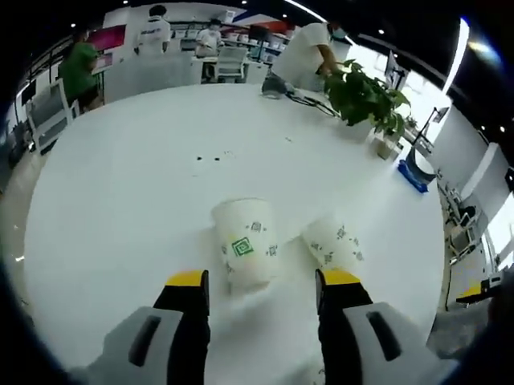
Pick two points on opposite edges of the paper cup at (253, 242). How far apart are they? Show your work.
Real size ≈ 5.6 cm
Edge pixels: (220, 250), (275, 238)
Size in pixels = √((275 - 220)² + (250 - 238)²) = 56 px
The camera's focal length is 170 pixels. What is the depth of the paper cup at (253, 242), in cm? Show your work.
Depth = focal length × real size / size in pixels = 170 × 5.6 / 56 = 17.0 cm
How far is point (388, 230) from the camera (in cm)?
28.5
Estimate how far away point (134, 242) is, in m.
0.172
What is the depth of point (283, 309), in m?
0.163
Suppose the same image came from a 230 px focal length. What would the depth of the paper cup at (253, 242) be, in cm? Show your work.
Depth = focal length × real size / size in pixels = 230 × 5.6 / 56 = 23.0 cm
